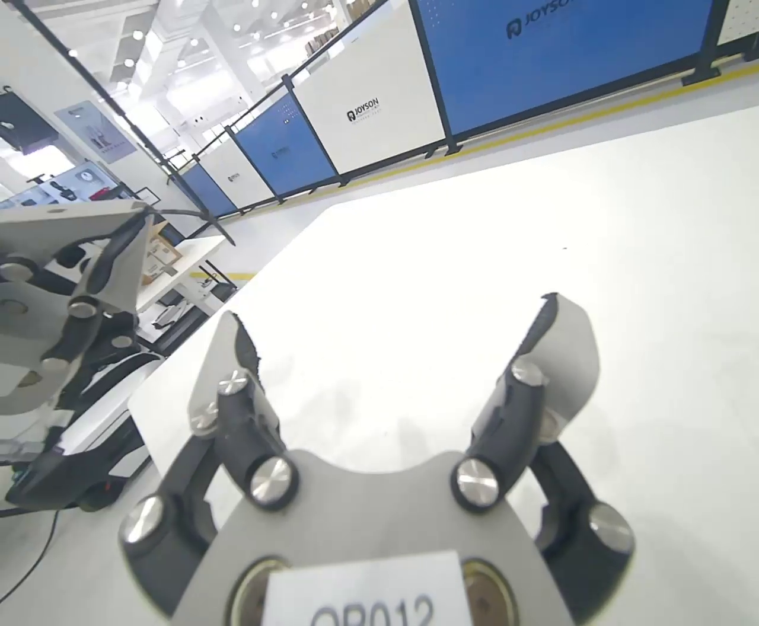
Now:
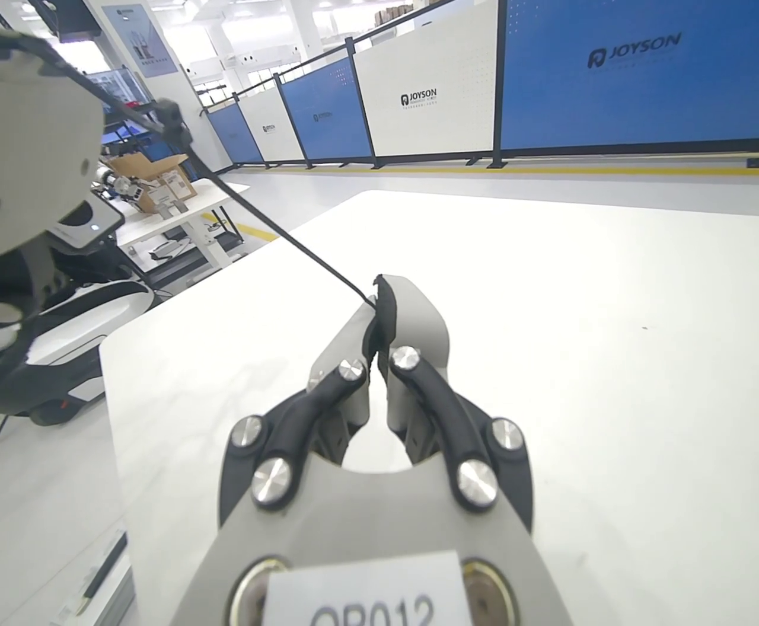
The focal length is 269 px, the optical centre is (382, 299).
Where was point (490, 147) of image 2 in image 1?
[442, 135]
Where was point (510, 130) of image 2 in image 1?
[455, 114]
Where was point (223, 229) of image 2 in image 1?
[215, 282]
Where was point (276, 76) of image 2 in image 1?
[228, 128]
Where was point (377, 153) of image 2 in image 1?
[340, 171]
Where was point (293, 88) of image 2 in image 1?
[247, 134]
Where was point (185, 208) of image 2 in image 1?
[174, 271]
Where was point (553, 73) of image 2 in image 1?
[479, 53]
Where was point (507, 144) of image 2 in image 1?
[457, 129]
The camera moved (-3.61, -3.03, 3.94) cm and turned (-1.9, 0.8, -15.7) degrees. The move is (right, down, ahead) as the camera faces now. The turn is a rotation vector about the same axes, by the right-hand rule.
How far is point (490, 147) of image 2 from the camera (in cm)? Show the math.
In image 1: (442, 135)
Lens distortion: small
Corrected for the turn = (442, 135) rotated by (1.9, -0.8, 15.7) degrees = (483, 146)
Shift in x = 483 - 490 = -7 px, too small to triangulate
Depth ~ 219.6 cm
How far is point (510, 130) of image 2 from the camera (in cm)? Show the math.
In image 1: (455, 114)
Lens distortion: small
Corrected for the turn = (455, 114) rotated by (1.9, -0.8, 15.7) degrees = (502, 129)
Shift in x = 502 - 510 = -8 px, too small to triangulate
Depth ~ 203.3 cm
